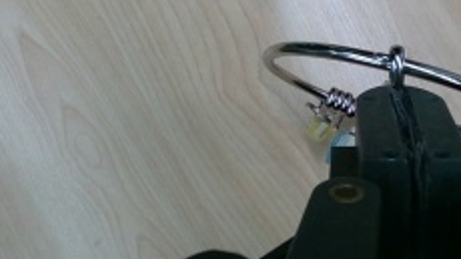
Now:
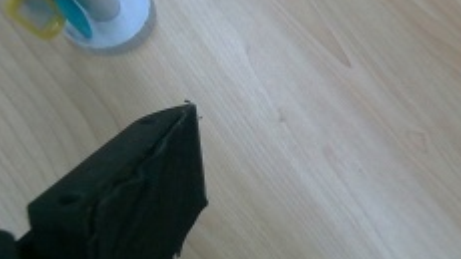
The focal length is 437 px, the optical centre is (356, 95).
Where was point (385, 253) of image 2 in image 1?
out of view
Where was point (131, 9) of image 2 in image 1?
out of view
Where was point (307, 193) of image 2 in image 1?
hidden
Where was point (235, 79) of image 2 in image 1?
[369, 11]
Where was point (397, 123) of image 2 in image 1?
out of view
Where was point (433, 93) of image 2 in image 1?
out of view
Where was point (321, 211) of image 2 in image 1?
hidden
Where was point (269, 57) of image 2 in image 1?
out of view
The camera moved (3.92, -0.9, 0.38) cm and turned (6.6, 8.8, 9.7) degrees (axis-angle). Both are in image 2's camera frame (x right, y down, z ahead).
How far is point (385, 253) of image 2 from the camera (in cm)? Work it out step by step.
In image 1: out of view, so can't triangulate
Estimated depth ≈ 29.7 cm
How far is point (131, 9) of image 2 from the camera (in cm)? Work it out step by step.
In image 1: out of view, so can't triangulate
Estimated depth ≈ 28.5 cm
